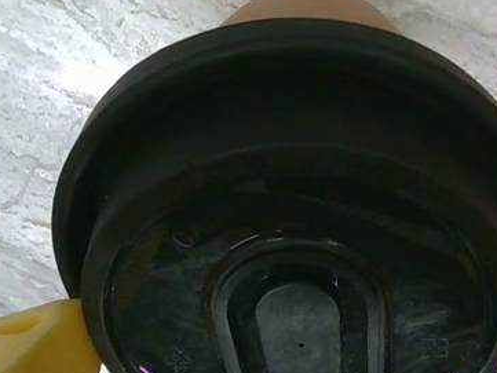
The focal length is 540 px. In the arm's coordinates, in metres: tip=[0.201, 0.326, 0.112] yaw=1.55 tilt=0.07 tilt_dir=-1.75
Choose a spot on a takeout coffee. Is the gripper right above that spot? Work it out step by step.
Takeout coffee: at (302, 244)
Spot straight below the gripper: (302, 322)
Offset right in the picture ≈ 0.001 m
Offset up in the picture ≈ 0.023 m
Picture right, in the arm's axes = (cos(yaw), sin(yaw)) = (cos(1.55), sin(1.55)) = (0.021, 1.000)
Picture up, in the arm's axes = (-sin(yaw), cos(yaw)) = (-1.000, 0.021)
Move = offset right × picture right + offset up × picture up = 0.001 × (0.021, 1.000) + 0.023 × (-1.000, 0.021) = (-0.023, 0.001) m
New position = tip + move = (0.201, 0.326) + (-0.023, 0.001) = (0.178, 0.327) m
Length of the move = √((-0.023)² + 0.001²) = 0.023 m
Lined up (within 0.02 m)? 0.023 ≥ 0.02, so no
